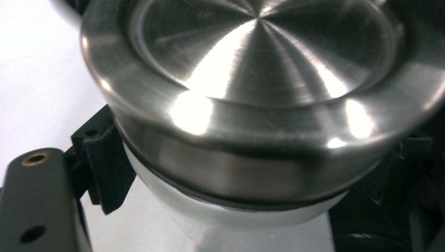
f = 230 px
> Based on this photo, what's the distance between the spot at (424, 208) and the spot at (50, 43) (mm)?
406
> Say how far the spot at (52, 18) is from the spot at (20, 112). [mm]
195
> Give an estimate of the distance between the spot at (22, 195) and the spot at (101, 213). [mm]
148
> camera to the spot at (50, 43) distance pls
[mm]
309
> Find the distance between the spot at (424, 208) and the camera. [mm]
66
